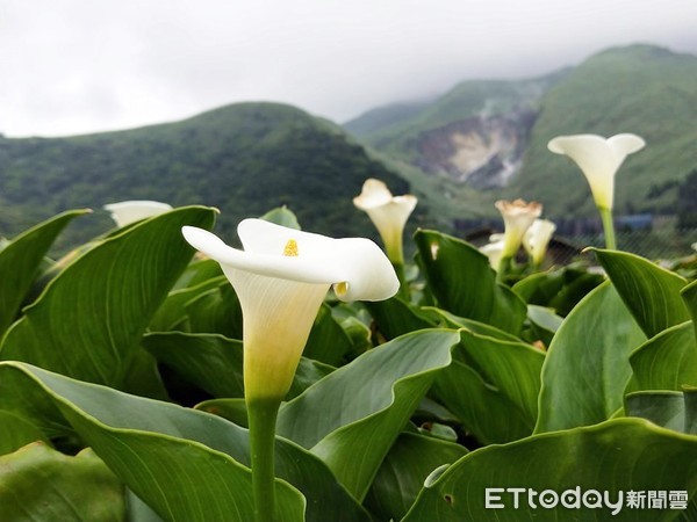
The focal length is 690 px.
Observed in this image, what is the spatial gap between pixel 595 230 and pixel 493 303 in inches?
509

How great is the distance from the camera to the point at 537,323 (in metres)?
0.91

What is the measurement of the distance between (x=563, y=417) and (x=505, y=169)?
161 ft

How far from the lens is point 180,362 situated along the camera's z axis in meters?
0.69

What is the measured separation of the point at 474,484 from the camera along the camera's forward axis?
398 mm

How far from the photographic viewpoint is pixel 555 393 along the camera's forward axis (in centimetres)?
58

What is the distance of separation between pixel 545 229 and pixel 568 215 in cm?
3204

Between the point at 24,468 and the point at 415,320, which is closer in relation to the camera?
the point at 24,468

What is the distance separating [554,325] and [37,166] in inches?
1313

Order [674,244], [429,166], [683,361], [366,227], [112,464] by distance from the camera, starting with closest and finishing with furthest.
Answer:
[112,464], [683,361], [674,244], [366,227], [429,166]

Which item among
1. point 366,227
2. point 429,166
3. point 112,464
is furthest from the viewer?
point 429,166

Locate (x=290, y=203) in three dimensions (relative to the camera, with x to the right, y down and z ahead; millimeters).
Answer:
(-2315, -2315, 27750)

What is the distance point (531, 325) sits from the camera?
3.38ft

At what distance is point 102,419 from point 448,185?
43588 mm

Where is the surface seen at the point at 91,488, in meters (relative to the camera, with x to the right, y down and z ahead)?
(-0.18, 0.16, 0.49)

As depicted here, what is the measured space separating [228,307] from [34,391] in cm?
25

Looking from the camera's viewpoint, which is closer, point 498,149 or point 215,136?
point 215,136

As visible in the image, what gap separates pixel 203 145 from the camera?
113 ft

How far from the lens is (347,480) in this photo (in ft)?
1.65

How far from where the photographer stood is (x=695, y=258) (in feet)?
5.51

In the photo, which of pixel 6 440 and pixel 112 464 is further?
pixel 6 440

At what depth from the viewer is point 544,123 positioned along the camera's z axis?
46.3 metres

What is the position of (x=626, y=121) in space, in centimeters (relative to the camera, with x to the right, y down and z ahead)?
(1566, -788, 3881)
